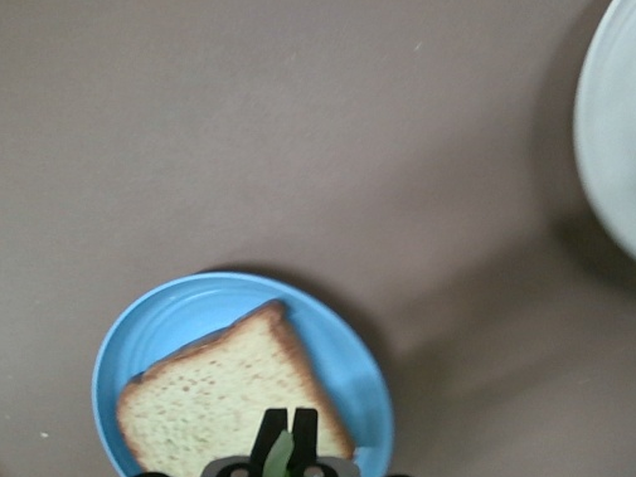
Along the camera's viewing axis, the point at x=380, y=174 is 11.4 in out.
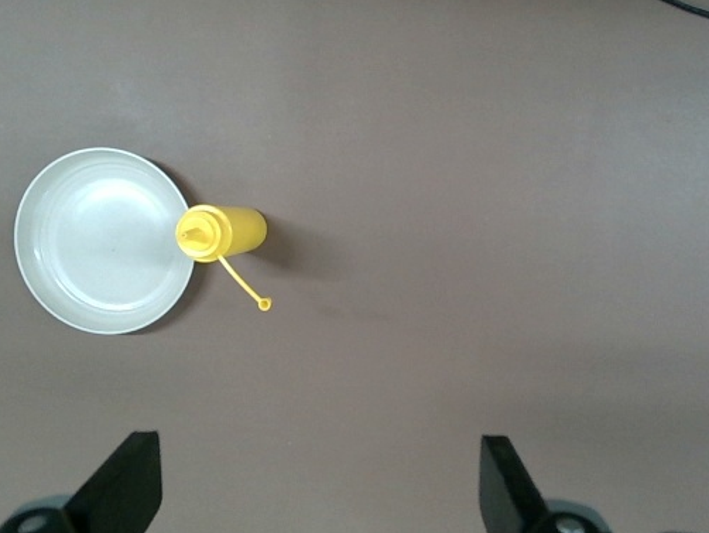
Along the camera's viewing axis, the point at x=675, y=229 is 22.1 in out.
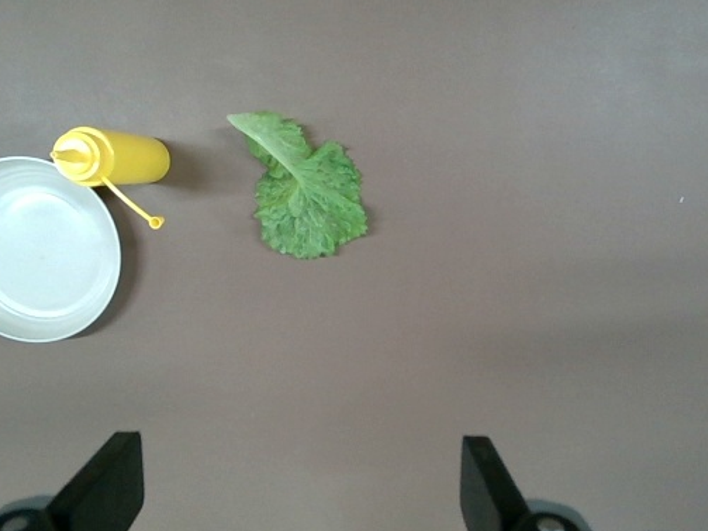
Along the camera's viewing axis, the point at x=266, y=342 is 23.6 in out.
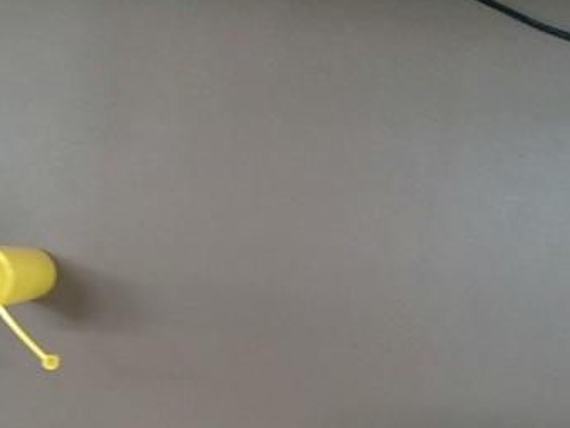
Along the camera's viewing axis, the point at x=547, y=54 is 24.6 in out.
